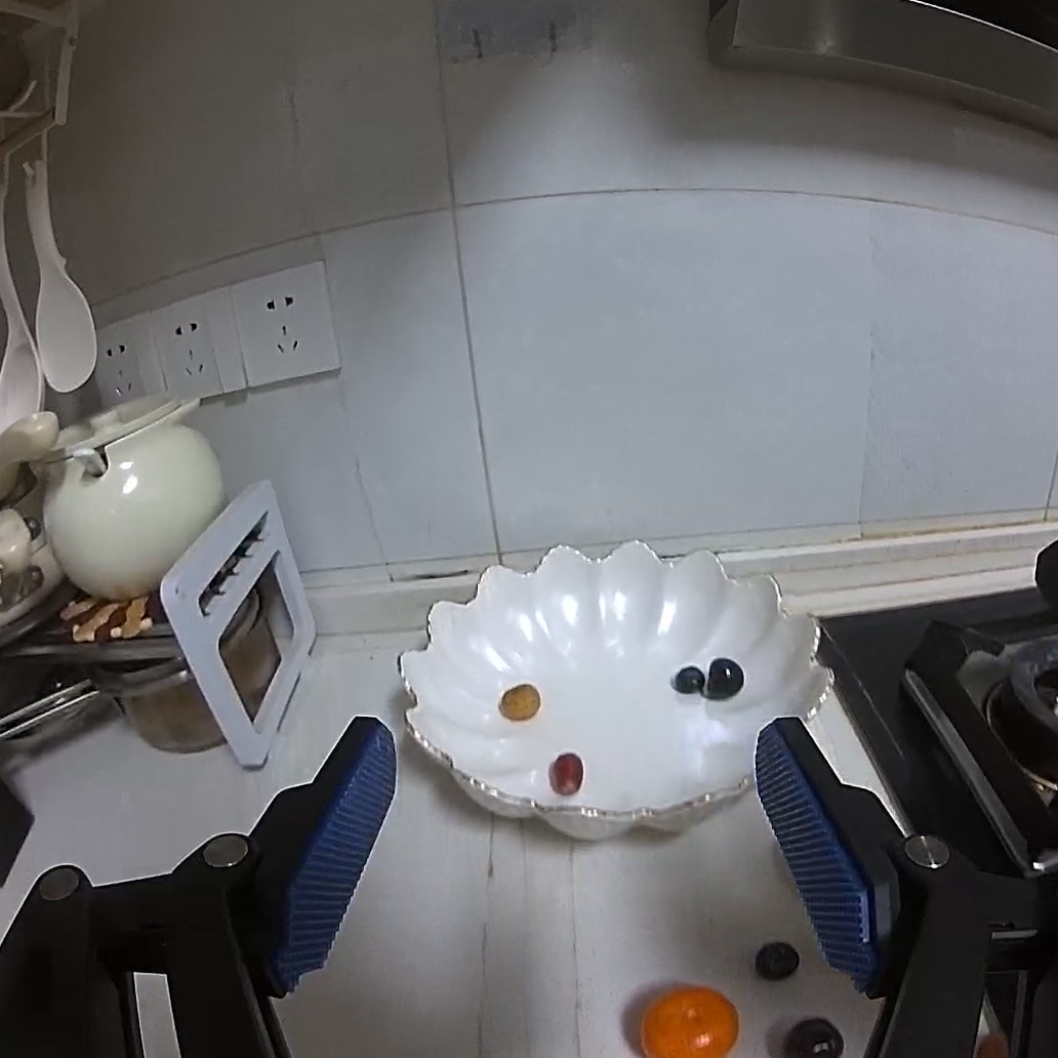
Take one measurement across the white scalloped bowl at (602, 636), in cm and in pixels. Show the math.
Actual size ≈ 26.9 cm
Edges: (409, 710), (824, 668)
Apparent size = √((824 − 409)² + (710 − 668)²) = 417 px
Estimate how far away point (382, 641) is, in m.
0.555
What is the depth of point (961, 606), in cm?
51.2
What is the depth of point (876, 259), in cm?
43.4
